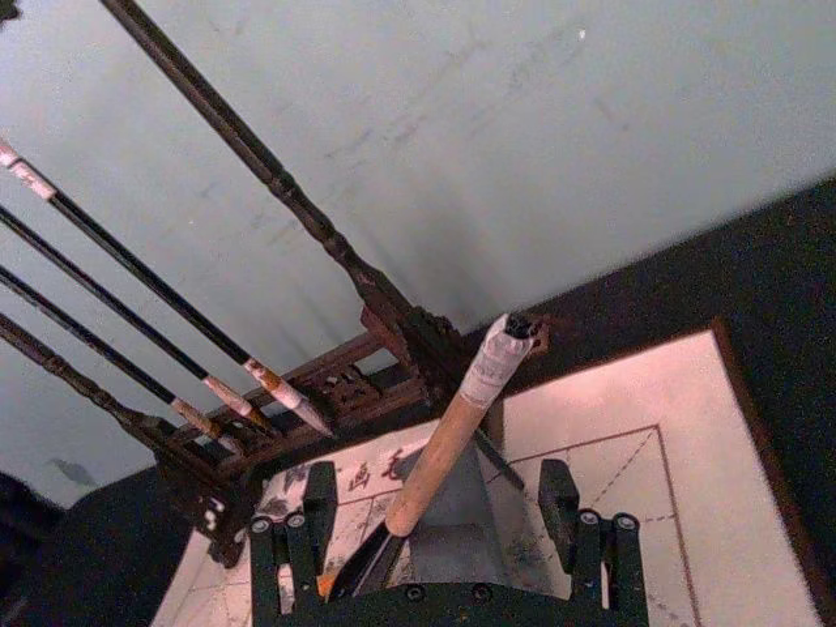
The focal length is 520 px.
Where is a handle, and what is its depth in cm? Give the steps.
Pixel: (506, 345)
Edge pixels: (442, 416), (472, 435)
Size in the image = √((472 - 442)² + (435 - 416)²) = 36 px
Actual size ≈ 1.3 cm
Distance = focal length · actual size / size in the image = 520 · 1.3 / 36 = 18.8 cm
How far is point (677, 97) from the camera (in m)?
0.299
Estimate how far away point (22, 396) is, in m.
0.664
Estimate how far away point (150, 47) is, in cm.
21.6
